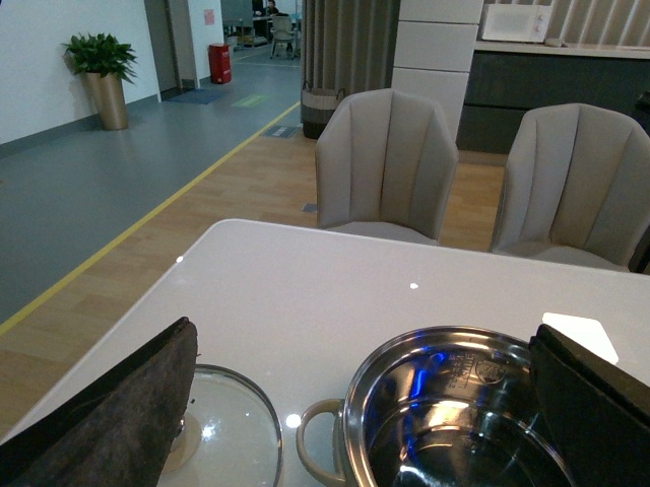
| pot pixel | (351, 426) |
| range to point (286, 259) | 77.8 cm |
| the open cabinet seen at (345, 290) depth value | Can't see any open cabinet |
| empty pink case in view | No |
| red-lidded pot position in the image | Not visible |
